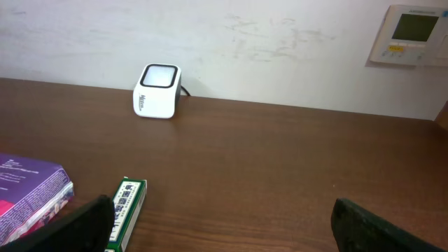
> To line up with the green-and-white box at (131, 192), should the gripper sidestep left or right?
left
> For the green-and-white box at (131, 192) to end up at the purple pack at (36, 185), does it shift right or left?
left
